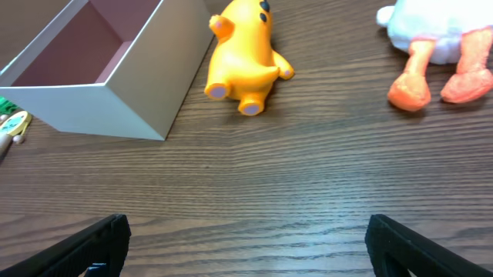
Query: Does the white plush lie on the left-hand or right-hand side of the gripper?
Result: Right
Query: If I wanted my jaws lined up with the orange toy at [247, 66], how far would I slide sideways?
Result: 0.2 centimetres to the right
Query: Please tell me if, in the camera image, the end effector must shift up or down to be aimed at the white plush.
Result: Up
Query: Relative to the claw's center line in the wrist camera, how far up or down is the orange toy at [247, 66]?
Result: 3.7 centimetres up
